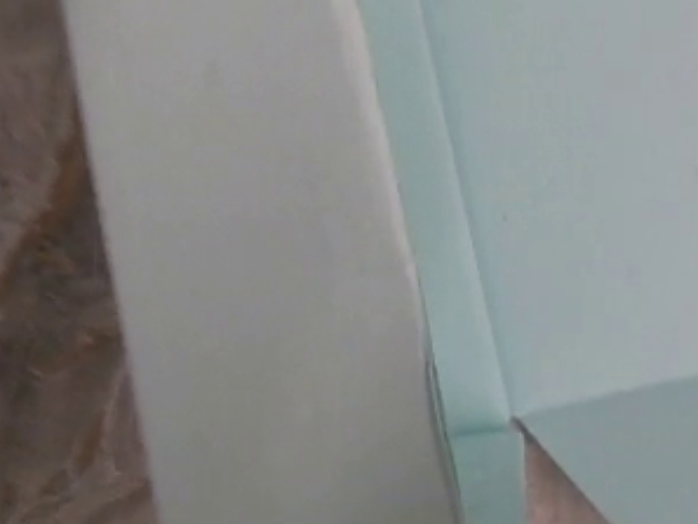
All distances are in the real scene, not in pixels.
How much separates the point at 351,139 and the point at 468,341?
11.5 cm

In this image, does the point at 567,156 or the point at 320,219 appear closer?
the point at 320,219

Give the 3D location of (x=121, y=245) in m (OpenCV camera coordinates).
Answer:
(-0.029, -0.002, 0.118)

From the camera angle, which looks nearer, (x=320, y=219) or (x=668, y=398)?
(x=320, y=219)

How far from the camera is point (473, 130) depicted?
21.4 cm

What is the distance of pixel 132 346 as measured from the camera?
0.388ft

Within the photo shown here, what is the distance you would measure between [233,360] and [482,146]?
0.115m

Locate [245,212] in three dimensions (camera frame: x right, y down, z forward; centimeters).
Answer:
(-1.3, -0.6, 11.3)

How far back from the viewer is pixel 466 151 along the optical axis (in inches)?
8.44

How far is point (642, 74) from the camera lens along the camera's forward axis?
0.210 metres

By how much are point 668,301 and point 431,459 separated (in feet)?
0.396

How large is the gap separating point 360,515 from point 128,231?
45 millimetres

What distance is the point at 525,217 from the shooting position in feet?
0.702

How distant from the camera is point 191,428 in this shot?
0.385 feet

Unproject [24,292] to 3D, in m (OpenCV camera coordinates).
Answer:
(-0.077, 0.007, 0.225)

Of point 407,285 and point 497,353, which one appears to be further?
point 497,353

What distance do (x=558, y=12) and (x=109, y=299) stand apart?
0.413 feet

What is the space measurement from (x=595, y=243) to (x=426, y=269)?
0.040 meters

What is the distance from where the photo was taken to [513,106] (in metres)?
0.213

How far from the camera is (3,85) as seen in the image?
0.223 m

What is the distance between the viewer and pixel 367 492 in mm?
113
